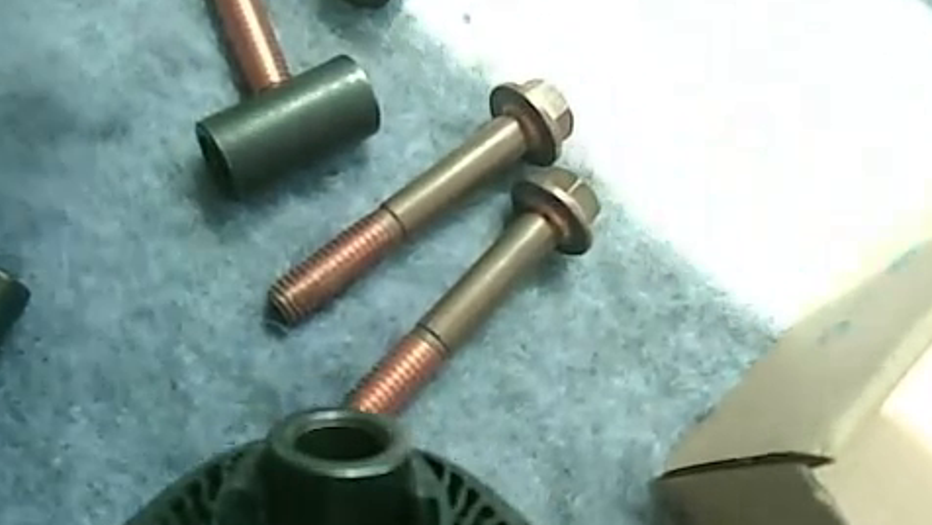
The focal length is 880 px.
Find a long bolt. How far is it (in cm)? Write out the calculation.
Position in the image: (527, 128)
Edge pixels: (298, 323), (559, 94)
Span in the image = √((559 − 298)² + (323 − 94)²) = 347 px
Actual span ≈ 7.2 cm
Distance = focal length × actual span ÷ span in the image = 880 × 7.2 ÷ 347 = 18.3 cm
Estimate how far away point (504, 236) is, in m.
0.182
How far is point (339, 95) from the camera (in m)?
0.176
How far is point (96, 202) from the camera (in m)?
0.176
